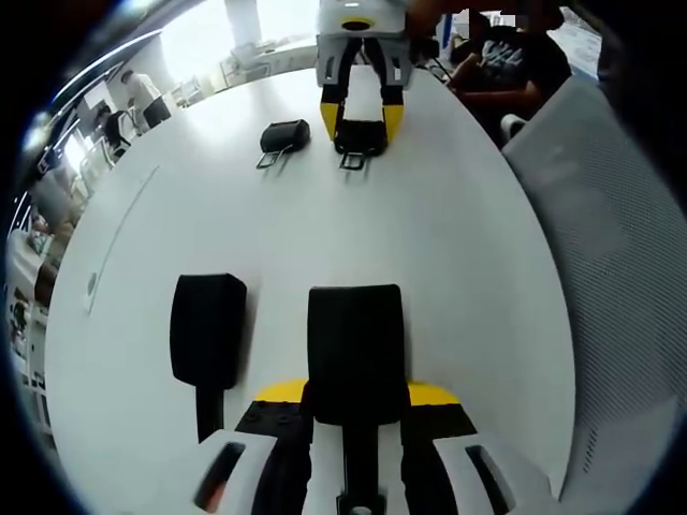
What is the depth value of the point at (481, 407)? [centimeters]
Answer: About 12 centimeters
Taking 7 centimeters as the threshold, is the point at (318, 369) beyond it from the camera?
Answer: Yep
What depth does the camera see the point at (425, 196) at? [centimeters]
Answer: About 19 centimeters
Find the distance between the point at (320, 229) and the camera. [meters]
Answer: About 0.18 meters
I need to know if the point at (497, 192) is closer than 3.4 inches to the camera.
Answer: Nope
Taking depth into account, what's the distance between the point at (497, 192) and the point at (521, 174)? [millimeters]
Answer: About 59 millimeters
